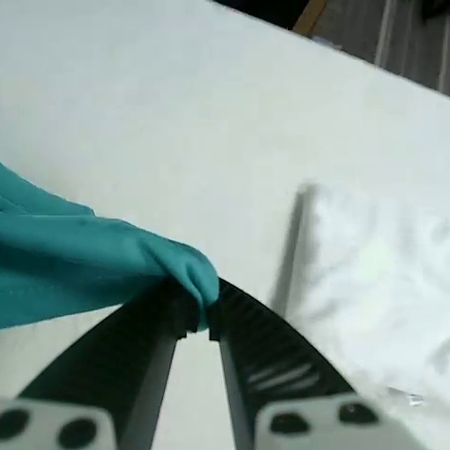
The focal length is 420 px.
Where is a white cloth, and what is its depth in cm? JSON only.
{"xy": [398, 295], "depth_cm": 29.5}
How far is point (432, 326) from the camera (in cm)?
29.2
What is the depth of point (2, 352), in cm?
25.8
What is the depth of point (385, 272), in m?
0.301
